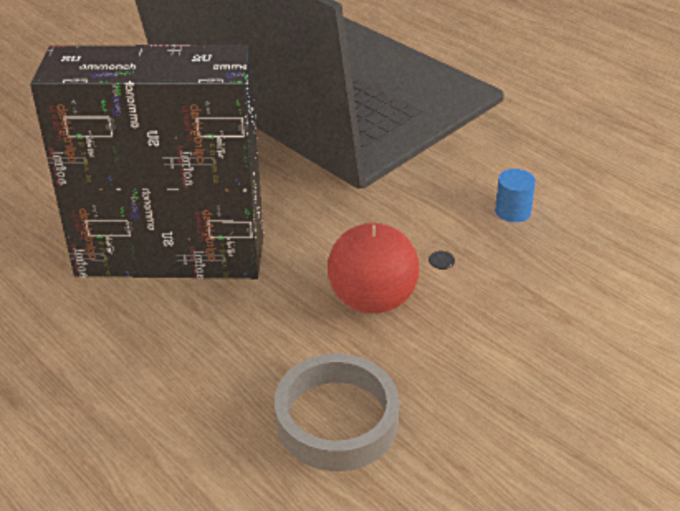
[INFO] the laptop at (298, 53) camera depth: 93 centimetres
[INFO] the point at (114, 238) camera distance: 88 centimetres
[INFO] estimated depth of the cylinder at (515, 195): 95 centimetres
[INFO] closer to camera (the point at (381, 37) vs the box at (153, 157)): The box at (153, 157)
[INFO] closest to lens, the point at (250, 186) or the point at (296, 138): The point at (250, 186)
[INFO] sensor-to-point at (277, 157) distance: 105 centimetres
[INFO] the point at (278, 121) distance from lens: 104 centimetres
